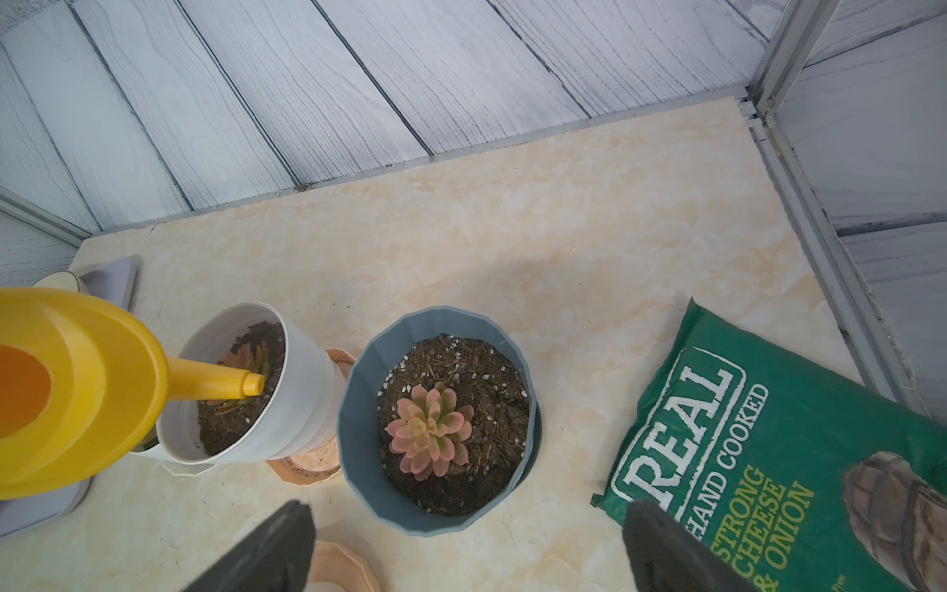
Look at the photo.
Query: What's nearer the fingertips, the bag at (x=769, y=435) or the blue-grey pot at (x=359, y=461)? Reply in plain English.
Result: It would be the blue-grey pot.
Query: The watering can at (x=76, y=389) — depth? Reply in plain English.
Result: Estimated at 15.9 centimeters.
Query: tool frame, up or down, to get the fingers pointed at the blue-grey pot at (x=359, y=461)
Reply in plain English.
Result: Move the gripper down.
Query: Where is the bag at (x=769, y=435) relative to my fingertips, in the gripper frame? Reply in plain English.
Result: Go 22.2 centimeters right, 9.6 centimeters down and 12.2 centimeters forward.
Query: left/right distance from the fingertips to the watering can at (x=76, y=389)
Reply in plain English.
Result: Around 19.1 centimeters left.
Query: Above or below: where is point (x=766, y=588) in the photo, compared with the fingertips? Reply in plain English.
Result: In the photo, point (x=766, y=588) is below the fingertips.
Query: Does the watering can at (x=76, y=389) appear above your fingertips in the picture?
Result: Yes.
